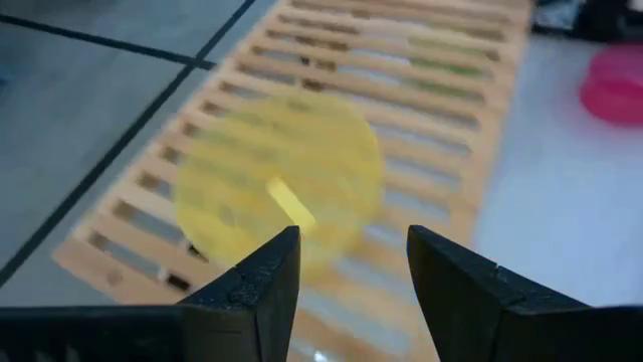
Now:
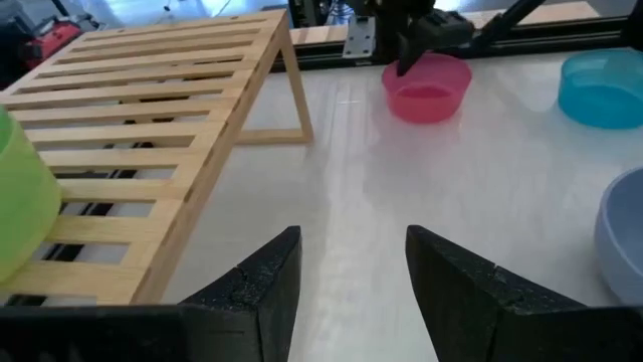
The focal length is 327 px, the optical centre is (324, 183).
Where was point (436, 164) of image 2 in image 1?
[628, 170]
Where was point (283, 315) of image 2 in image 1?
on the gripper
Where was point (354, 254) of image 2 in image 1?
[523, 236]
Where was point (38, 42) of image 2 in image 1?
out of view
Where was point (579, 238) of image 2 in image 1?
out of view
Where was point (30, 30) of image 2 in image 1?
out of view
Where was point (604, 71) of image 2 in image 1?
out of view
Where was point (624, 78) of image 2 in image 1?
out of view
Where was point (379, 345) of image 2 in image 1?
hidden
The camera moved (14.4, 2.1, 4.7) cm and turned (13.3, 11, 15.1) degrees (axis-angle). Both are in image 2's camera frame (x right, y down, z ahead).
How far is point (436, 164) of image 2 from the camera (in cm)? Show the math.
In image 1: (628, 170)
Lens distortion: small
Without the rotation = (628, 170) rotated by (-13.3, -11, -15.1) degrees = (524, 182)
Parallax in x = 524 - 436 = 88 px
Pixels from centre = 524 - 324 = 200 px
Depth = (focal length × move right - pixels from centre × move ahead) / parallax = (327 × 14.4 - 200 × 4.7) / 88 = (4708.8 - 940) / 88 = 3768.8 / 88 = 42.8 cm
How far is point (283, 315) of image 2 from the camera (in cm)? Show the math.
In image 1: it moves with the camera, so can't triangulate
Depth by eye ≈ 7.9 cm
